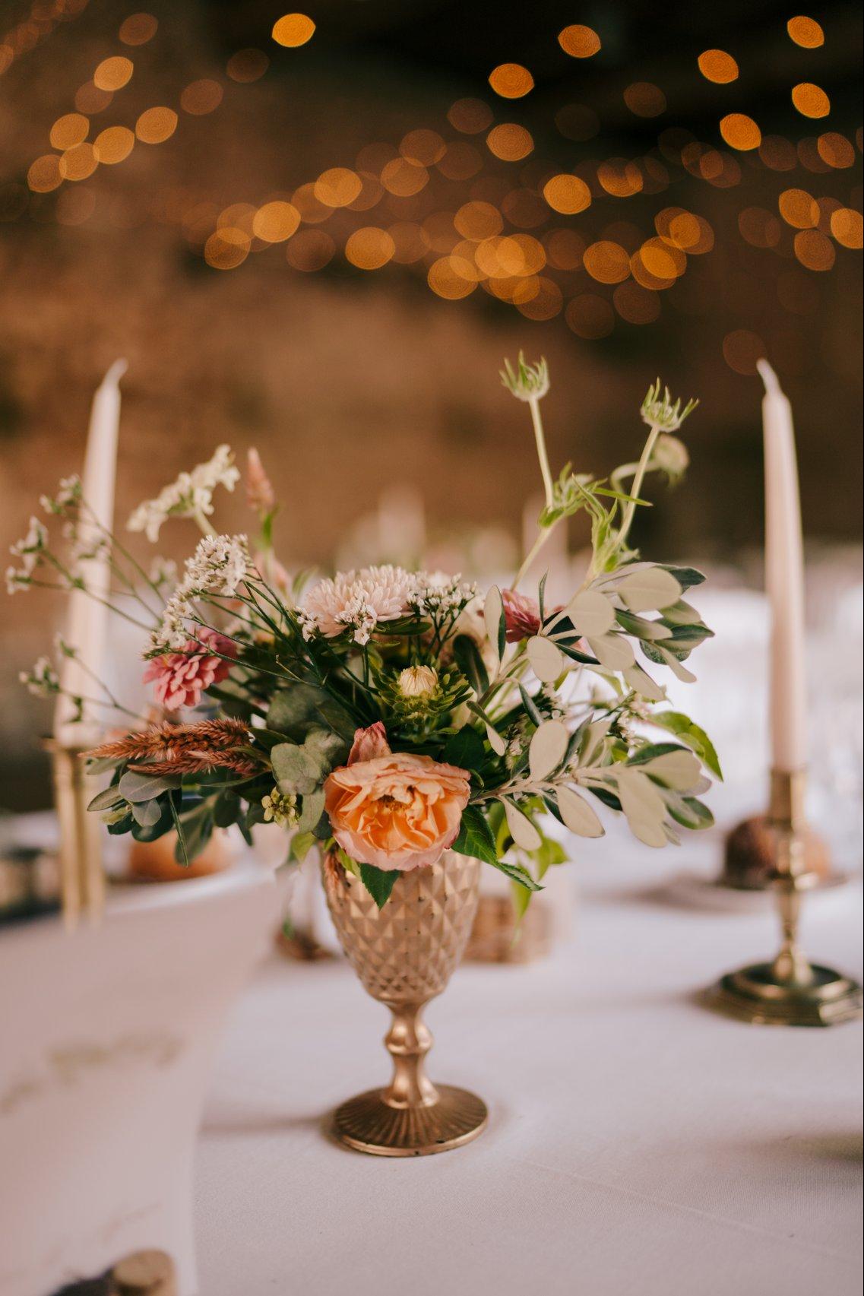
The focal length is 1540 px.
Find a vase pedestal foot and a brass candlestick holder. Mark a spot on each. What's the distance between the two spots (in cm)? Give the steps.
Vase pedestal foot: pixel (409, 1123), depth: about 77.5 cm
Brass candlestick holder: pixel (77, 836), depth: about 92.1 cm
Offset across the image: about 23.7 cm
Depth offset = 92.1 - 77.5 = 14.6 cm
Straight-line distance = sqrt(offset across the image^2 + depth offset^2) = sqrt(23.7^2 + 14.6^2) = 27.8 cm
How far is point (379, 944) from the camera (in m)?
0.770
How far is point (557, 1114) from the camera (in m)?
0.799
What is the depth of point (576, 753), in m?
0.708
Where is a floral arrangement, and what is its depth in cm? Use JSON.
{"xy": [397, 683], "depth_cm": 72.5}
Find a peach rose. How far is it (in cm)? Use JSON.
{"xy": [397, 809], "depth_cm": 69.9}
